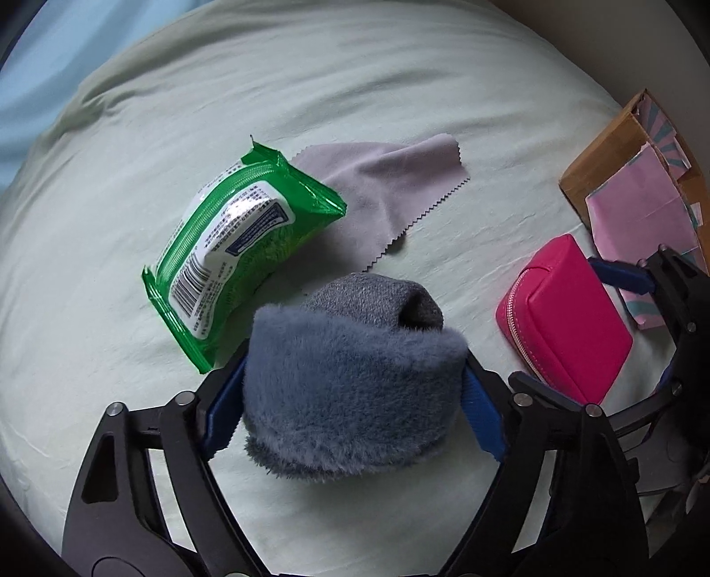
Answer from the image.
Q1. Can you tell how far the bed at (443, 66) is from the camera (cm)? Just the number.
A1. 21.0

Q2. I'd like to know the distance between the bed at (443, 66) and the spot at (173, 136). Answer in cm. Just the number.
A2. 26.4

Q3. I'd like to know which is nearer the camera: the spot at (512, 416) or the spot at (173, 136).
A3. spot at (512, 416)

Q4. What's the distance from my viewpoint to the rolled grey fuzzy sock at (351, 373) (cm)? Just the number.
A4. 7.2

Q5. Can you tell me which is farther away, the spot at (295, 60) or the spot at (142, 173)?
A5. spot at (295, 60)

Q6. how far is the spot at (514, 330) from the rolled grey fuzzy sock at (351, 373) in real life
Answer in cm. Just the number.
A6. 10.0

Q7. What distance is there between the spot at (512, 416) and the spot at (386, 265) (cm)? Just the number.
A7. 9.5

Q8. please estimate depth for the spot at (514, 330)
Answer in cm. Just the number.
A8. 12.4

